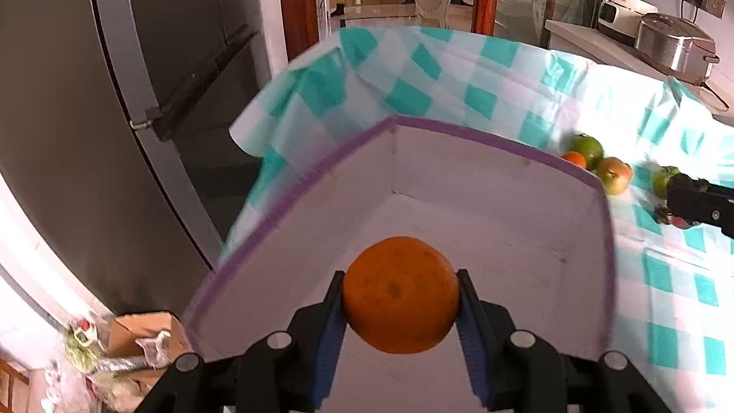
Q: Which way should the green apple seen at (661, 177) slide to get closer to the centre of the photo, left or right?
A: left
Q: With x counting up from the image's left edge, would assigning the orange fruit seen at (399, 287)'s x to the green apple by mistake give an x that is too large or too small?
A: too small
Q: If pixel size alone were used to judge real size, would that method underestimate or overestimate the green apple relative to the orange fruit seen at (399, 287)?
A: underestimate
